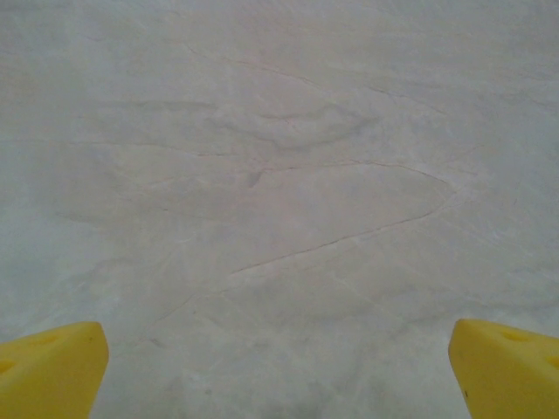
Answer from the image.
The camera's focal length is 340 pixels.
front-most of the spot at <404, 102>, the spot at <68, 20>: The spot at <404, 102>.
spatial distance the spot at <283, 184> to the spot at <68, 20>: 0.236 meters.
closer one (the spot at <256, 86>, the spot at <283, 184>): The spot at <283, 184>.
